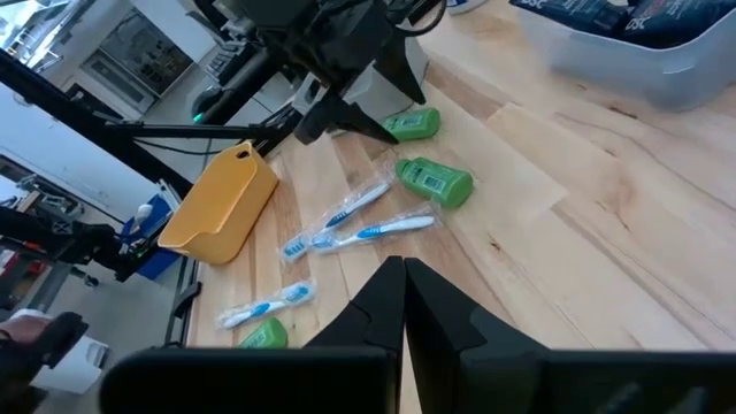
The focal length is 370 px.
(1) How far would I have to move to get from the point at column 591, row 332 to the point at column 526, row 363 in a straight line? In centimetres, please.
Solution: about 23.8 cm
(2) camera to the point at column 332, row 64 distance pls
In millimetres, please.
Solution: about 355 mm
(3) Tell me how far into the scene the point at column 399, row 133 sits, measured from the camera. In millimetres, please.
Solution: about 475 mm
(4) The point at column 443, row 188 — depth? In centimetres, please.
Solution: about 35.6 cm
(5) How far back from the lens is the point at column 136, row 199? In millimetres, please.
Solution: about 3849 mm
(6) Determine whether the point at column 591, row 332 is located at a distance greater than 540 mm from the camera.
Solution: no
